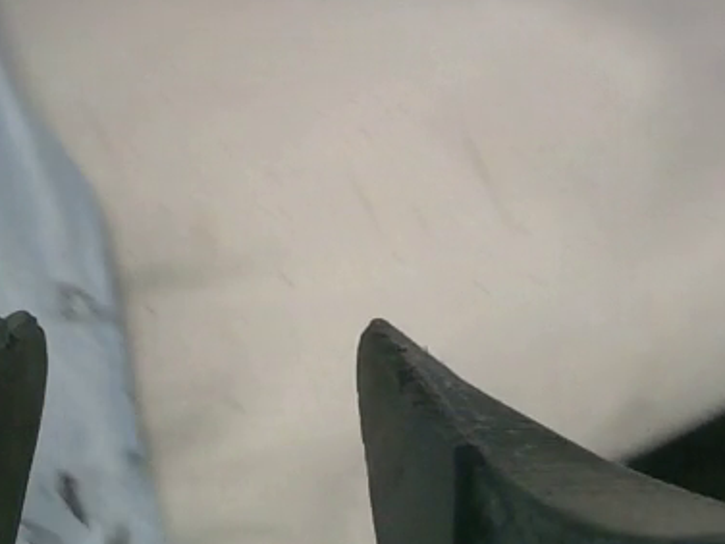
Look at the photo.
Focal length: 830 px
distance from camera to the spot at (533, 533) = 68 millimeters
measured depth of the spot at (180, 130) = 255 millimeters
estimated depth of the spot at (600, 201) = 342 millimeters
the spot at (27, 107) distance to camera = 232 millimeters
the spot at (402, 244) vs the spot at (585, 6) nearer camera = the spot at (402, 244)
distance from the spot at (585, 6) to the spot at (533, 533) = 354 millimeters
